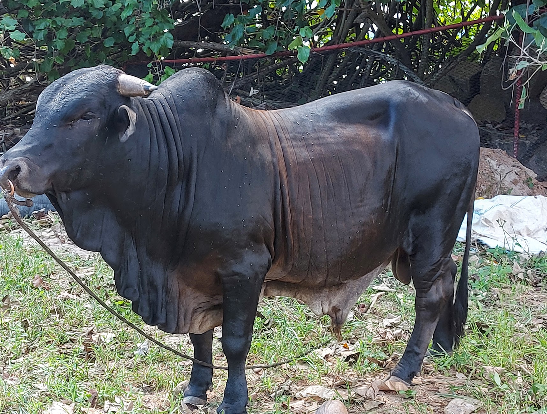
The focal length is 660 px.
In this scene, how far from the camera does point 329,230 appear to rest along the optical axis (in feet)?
10.2

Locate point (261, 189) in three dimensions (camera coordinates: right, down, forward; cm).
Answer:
(-5, -8, 289)

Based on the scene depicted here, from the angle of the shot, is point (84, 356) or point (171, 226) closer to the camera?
point (171, 226)

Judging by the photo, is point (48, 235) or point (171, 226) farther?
point (48, 235)

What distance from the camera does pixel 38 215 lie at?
6290mm

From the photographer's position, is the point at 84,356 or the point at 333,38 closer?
the point at 84,356

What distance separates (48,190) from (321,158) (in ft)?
4.11

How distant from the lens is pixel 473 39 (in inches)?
276

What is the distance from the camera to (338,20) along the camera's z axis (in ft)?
24.4

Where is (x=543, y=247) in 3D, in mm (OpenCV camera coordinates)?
(2236, 336, 5426)

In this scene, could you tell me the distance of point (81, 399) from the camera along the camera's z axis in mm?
3235

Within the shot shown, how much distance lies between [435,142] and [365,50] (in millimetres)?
3835

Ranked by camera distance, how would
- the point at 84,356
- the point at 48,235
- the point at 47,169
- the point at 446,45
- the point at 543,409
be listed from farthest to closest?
1. the point at 446,45
2. the point at 48,235
3. the point at 84,356
4. the point at 543,409
5. the point at 47,169

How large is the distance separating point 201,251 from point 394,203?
3.47 ft

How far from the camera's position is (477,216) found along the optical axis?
5.87 m

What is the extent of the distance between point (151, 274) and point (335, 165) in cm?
100

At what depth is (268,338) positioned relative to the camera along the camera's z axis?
404 cm

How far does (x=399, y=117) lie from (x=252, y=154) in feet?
2.75

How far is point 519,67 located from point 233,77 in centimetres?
377

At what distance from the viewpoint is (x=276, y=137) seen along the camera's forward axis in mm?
3086

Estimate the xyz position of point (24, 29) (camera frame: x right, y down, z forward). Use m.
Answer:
(-2.58, -1.84, 6.92)

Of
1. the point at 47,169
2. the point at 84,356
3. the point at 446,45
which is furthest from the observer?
the point at 446,45

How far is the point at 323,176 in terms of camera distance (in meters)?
3.12
